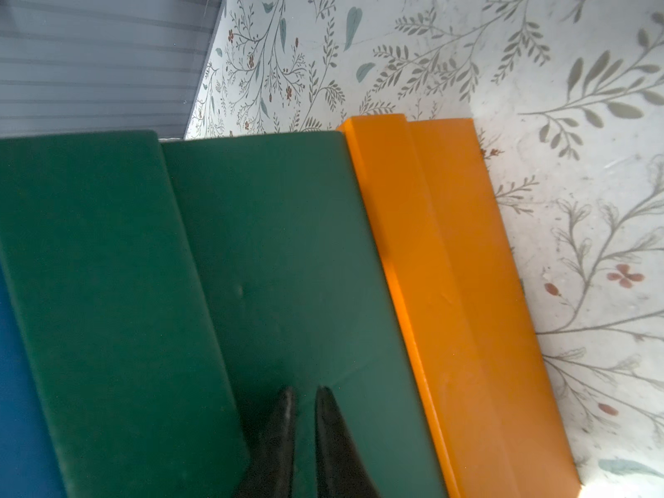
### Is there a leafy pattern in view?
Yes, on the pale surface

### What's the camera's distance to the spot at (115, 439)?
It's about 6.4 cm away.

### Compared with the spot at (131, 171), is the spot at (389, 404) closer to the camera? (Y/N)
N

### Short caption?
Colored panels over a botanical print

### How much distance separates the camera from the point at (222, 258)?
I'd estimate 8.6 cm.

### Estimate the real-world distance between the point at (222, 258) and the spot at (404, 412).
The distance is about 10.1 cm.

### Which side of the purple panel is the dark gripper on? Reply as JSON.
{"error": "no purple panel is visible; the panels are green, orange and blue"}

